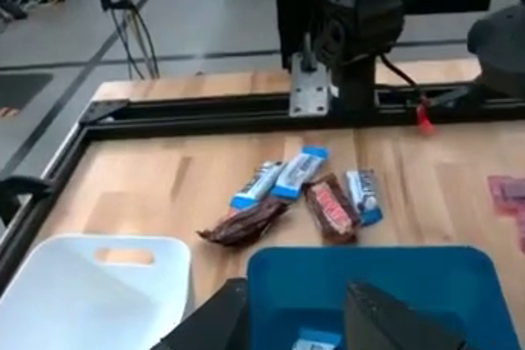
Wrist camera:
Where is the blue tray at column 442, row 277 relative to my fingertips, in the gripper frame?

0.141 m to the right; 0.128 m down; 0.257 m forward.

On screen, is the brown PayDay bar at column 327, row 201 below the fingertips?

No.

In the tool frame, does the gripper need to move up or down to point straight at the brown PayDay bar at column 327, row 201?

Down.

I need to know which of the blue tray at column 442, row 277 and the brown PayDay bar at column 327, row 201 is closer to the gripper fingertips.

The blue tray.

